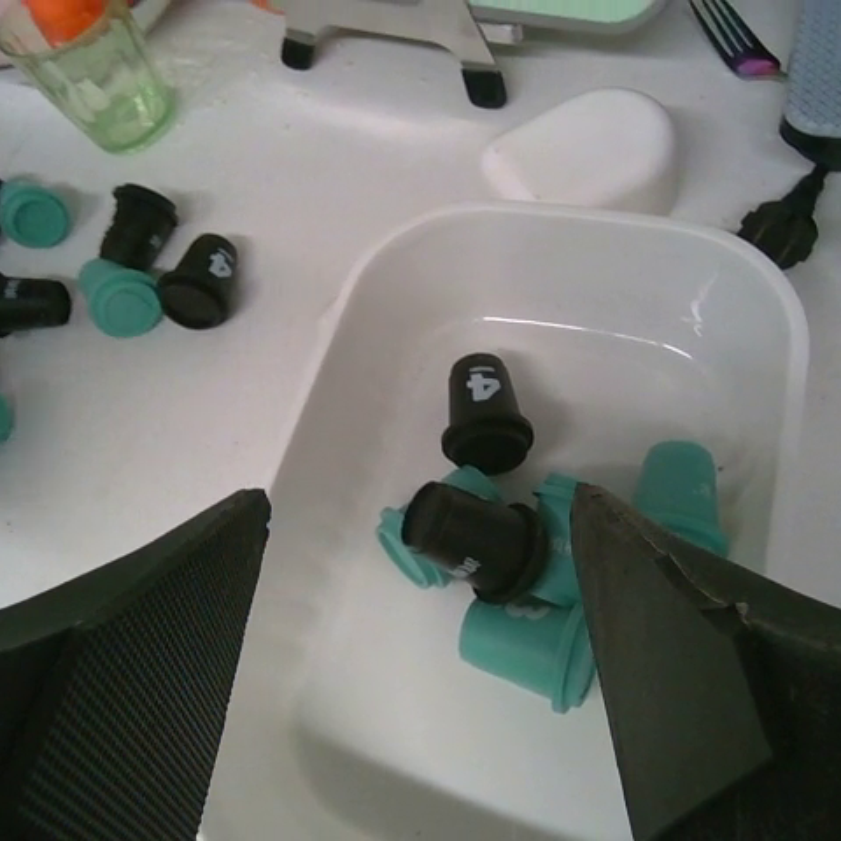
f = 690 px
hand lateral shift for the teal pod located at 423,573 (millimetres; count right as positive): +7
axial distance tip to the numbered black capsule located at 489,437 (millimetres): 85
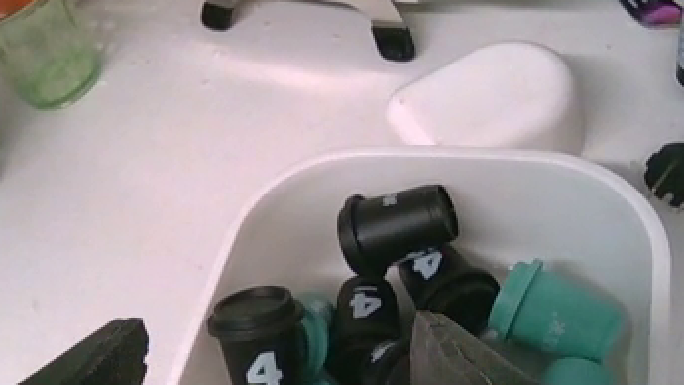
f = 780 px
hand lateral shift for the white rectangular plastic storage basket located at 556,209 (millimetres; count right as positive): +113
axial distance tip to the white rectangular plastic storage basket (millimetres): 120
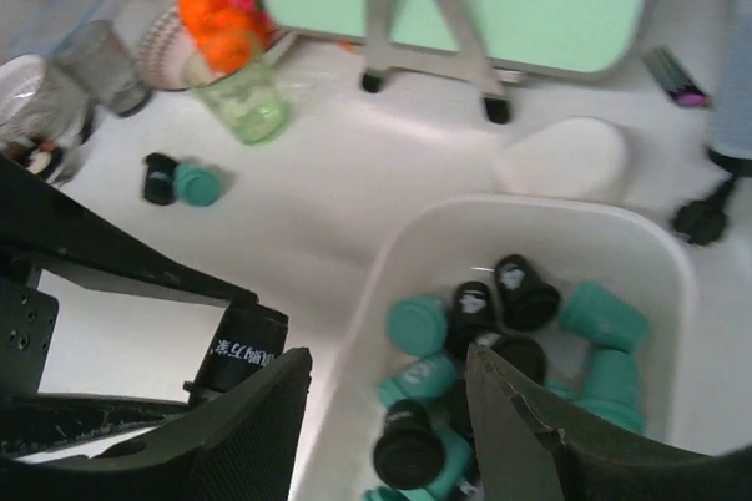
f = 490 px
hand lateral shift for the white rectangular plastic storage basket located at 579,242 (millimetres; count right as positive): +115
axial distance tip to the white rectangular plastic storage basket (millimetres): 124
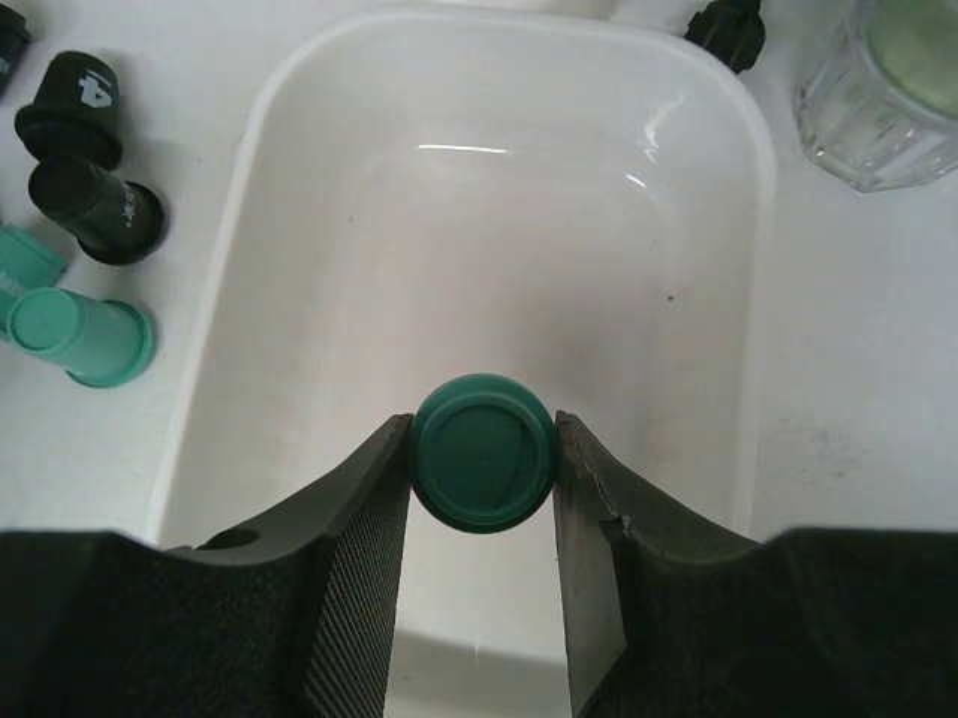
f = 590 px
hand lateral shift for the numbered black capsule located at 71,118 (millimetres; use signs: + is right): -158
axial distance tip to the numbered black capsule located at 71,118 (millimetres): 139
